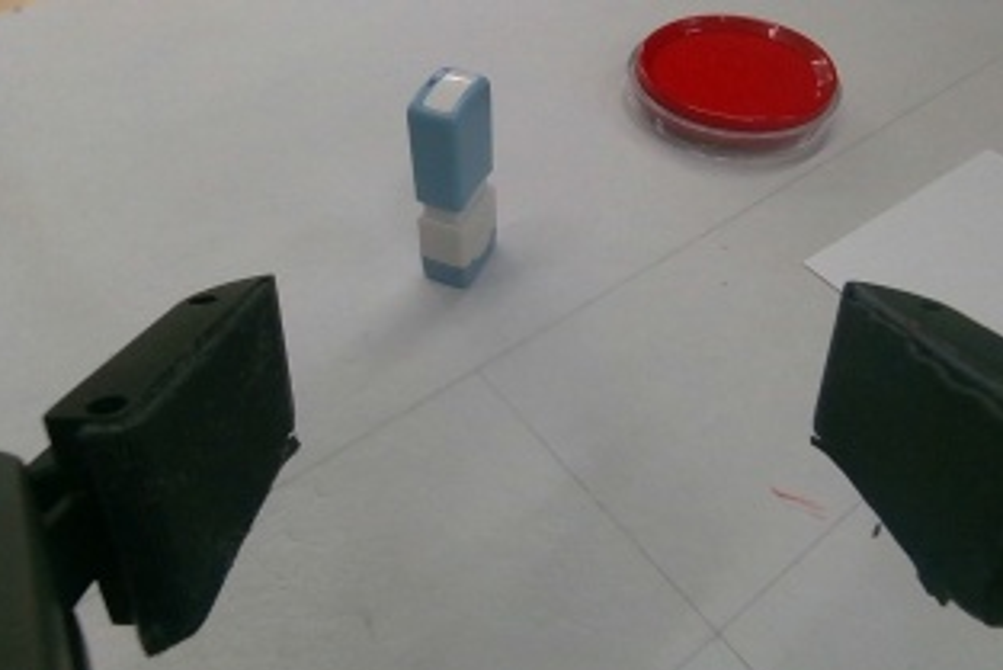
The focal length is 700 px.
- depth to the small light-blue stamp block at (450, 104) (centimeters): 17.1
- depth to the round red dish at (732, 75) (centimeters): 26.2
